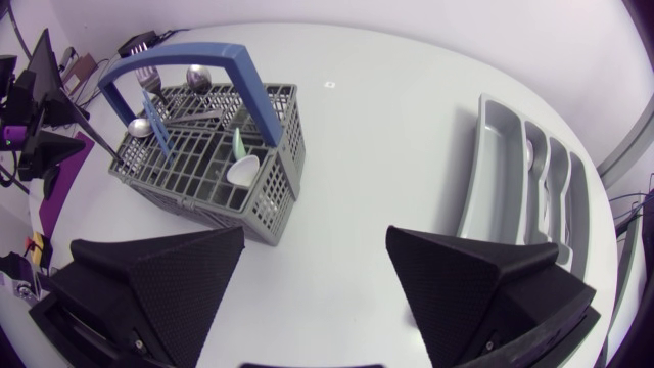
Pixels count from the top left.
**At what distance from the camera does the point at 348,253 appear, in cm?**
Around 25.7 cm.

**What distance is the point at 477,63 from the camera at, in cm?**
Around 43.6 cm.

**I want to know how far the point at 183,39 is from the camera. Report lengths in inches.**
Around 25.4 in.

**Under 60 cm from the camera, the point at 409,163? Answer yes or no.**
Yes.

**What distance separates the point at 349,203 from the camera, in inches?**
Around 11.3 in.

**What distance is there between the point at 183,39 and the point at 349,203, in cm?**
Around 83.2 cm.

